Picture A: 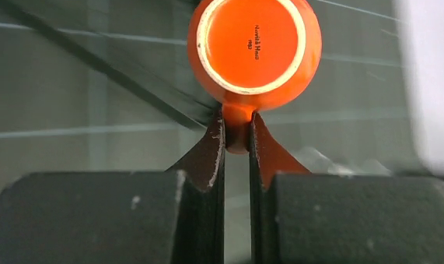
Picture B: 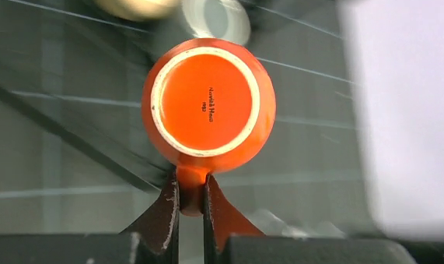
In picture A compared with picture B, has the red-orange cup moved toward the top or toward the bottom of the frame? toward the top
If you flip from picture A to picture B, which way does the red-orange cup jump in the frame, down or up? down
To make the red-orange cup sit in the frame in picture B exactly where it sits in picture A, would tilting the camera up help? no
